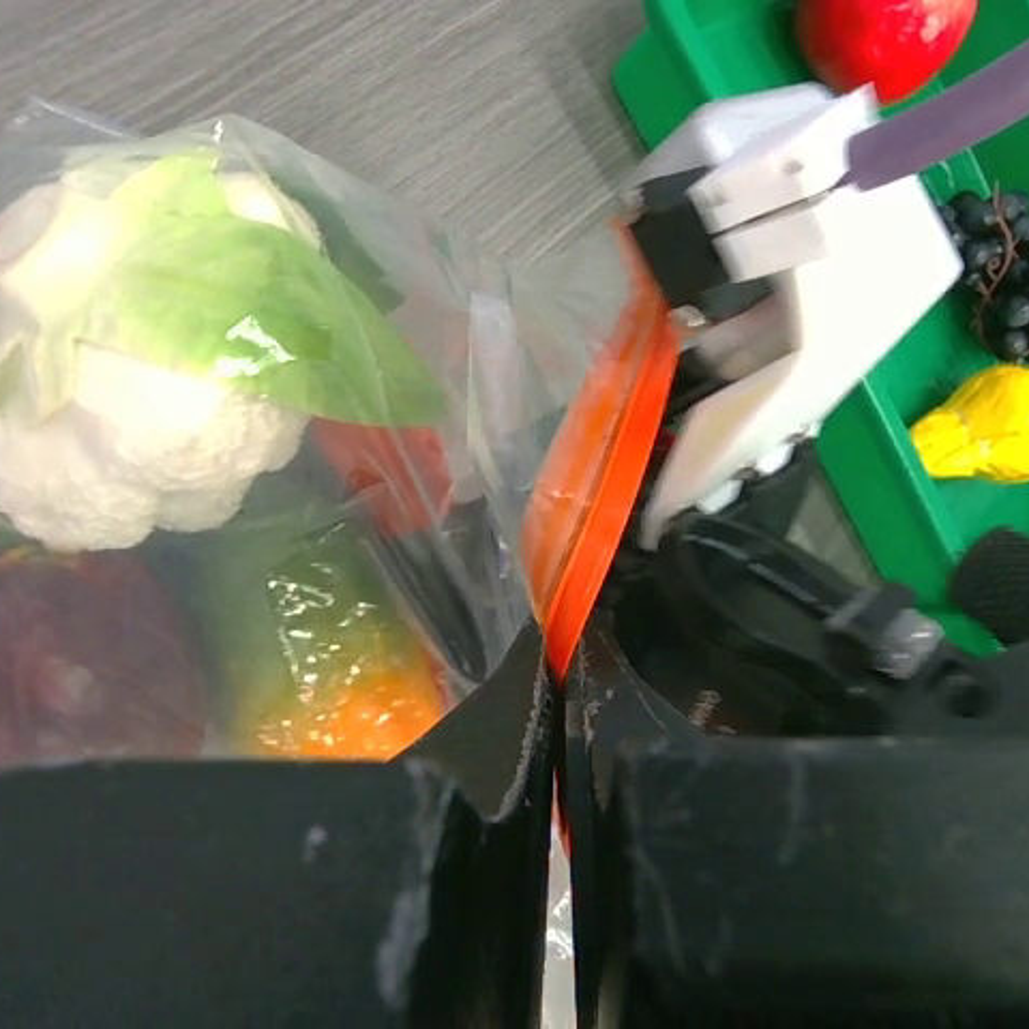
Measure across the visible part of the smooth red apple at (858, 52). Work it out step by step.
True size: about 7.0 cm
Edge pixels: (802, 52), (955, 52)
Apparent size = 955 - 802 = 153 px
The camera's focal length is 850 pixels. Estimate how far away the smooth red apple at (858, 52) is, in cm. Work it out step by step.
Distance = focal length * true size / apparent size = 850 * 7.0 / 153 = 38.9 cm
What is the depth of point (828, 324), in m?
0.127
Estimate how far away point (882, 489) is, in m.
0.395
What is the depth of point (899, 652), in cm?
15.6
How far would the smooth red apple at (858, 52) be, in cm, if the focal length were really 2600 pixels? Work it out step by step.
Distance = focal length * true size / apparent size = 2600 * 7.0 / 153 = 119.0 cm
